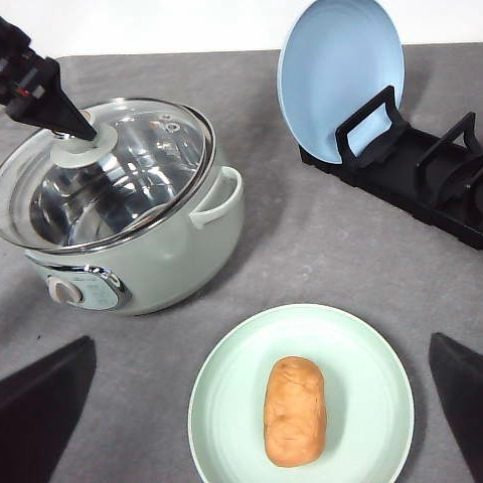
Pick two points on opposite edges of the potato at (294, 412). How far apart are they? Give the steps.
Real span: about 5.1 cm
Edge pixels: (264, 412), (325, 412)
Apparent span = 325 - 264 = 61 px
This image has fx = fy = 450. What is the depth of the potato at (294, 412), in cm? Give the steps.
Distance from the camera = focal length * real span / apparent span = 450 * 5.1 / 61 = 37.6 cm
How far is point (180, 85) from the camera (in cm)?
85.5
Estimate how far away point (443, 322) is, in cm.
44.8
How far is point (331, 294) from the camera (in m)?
0.496
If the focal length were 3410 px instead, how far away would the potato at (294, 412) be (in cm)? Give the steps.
Distance from the camera = focal length * real span / apparent span = 3410 * 5.1 / 61 = 285.1 cm
